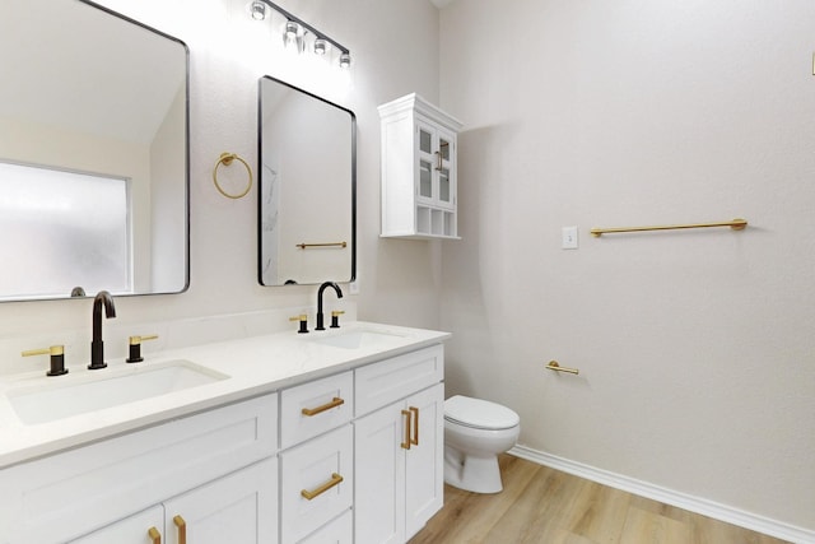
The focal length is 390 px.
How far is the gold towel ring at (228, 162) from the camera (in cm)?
144.2
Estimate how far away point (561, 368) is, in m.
2.126
